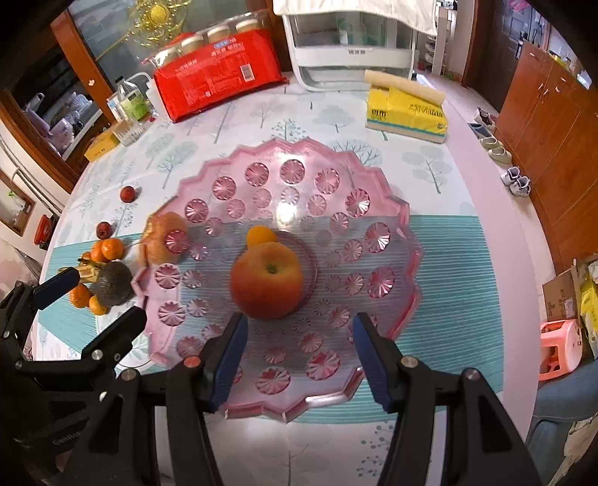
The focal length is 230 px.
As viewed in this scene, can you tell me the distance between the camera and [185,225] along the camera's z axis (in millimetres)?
243

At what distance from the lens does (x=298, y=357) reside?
18.4 centimetres

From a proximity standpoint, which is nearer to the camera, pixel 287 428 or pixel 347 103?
pixel 287 428

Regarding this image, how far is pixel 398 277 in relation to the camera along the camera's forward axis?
0.172 meters

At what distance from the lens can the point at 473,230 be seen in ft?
0.766

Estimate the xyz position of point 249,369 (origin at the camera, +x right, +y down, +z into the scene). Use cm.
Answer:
(-4.3, 9.7, 17.7)

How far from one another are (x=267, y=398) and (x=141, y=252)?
0.641ft

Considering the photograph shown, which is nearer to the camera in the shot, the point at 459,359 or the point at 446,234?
the point at 459,359

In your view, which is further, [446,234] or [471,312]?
[446,234]

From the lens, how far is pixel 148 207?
13.00 inches

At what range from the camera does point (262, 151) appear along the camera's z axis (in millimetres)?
244

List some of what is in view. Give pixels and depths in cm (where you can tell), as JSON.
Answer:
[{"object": "pink scalloped plate", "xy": [373, 239], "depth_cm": 20.6}, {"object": "red apple", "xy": [266, 286], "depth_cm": 17.6}, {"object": "pink stool", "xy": [560, 348]}, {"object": "small orange", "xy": [261, 236]}]

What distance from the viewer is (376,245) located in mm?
203

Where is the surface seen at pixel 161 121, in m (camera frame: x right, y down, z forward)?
(-0.396, -0.388, 0.477)

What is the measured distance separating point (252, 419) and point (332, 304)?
14.8cm

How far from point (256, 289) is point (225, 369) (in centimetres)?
9.6

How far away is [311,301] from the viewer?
22.6cm

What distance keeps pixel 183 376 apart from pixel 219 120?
0.493 metres
